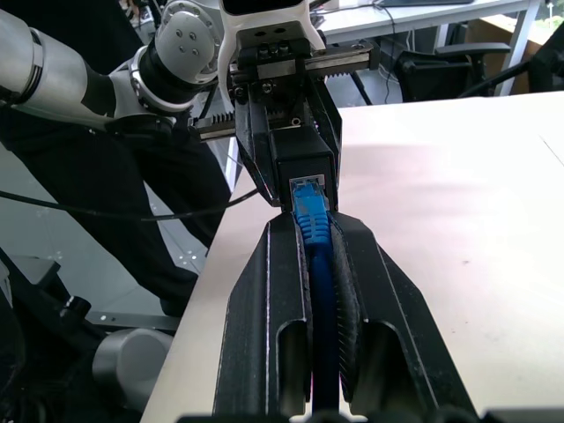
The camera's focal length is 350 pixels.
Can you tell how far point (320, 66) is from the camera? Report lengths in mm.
approximately 163 millimeters
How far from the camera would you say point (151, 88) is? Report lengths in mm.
approximately 299 millimeters
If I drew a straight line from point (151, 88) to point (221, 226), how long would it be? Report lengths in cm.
approximately 16 centimeters
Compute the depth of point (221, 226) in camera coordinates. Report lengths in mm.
approximately 390 millimeters
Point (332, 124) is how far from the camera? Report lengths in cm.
approximately 15 centimeters
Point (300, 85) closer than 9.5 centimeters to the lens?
no
